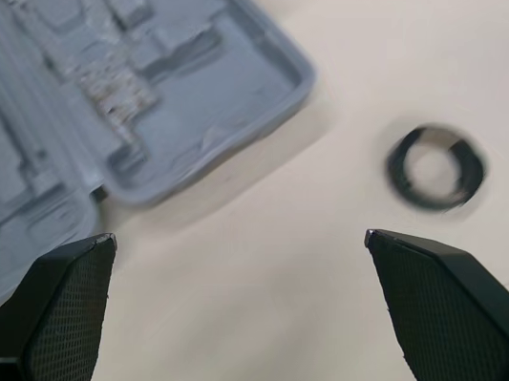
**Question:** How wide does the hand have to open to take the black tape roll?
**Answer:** 0.045 m

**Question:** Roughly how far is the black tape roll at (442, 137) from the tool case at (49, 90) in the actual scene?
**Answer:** 0.218 m

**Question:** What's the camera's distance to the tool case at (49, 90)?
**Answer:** 0.208 m

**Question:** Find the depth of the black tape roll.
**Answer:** 0.204 m

